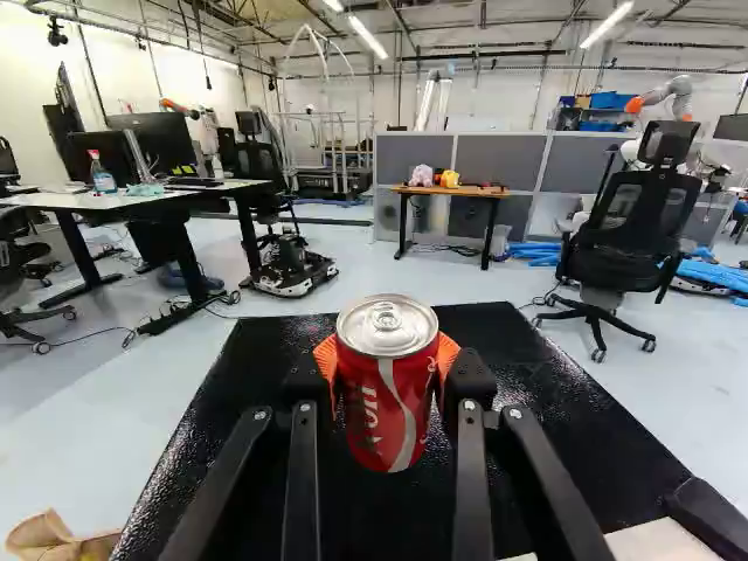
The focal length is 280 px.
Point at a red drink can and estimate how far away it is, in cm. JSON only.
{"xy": [388, 332], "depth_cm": 15.0}
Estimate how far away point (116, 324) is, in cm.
182.8
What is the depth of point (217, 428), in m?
0.272
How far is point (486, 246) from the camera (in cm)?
272.9
